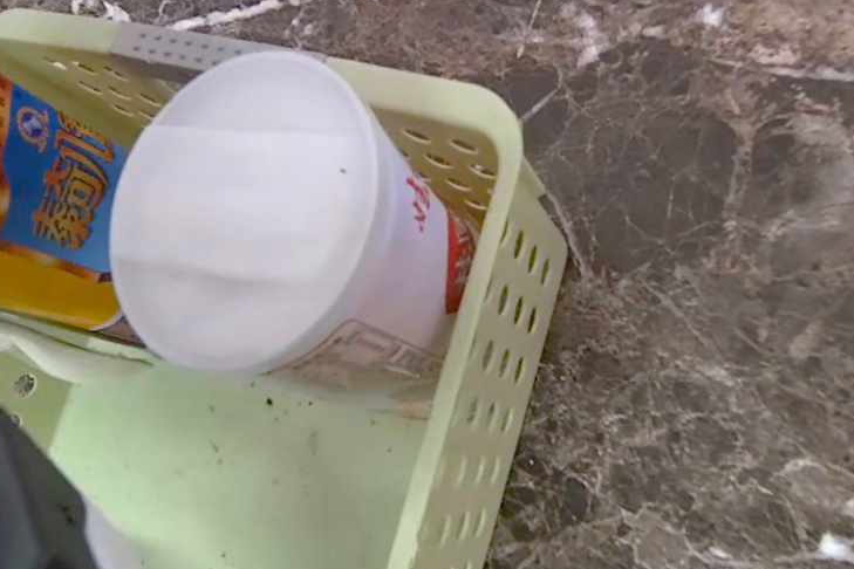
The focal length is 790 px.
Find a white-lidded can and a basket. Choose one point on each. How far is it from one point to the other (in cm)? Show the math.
White-lidded can: pixel (293, 255), depth: about 15.7 cm
Basket: pixel (308, 514), depth: about 27.7 cm
Gap across the image: about 8.7 cm
Depth gap = 27.7 - 15.7 = 12.0 cm
Total distance = sqrt(gap across the image^2 + depth gap^2) = sqrt(8.7^2 + 12.0^2) = 14.8 cm
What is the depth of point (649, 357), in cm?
25.3
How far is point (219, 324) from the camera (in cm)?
15.9
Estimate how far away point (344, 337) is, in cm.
16.2
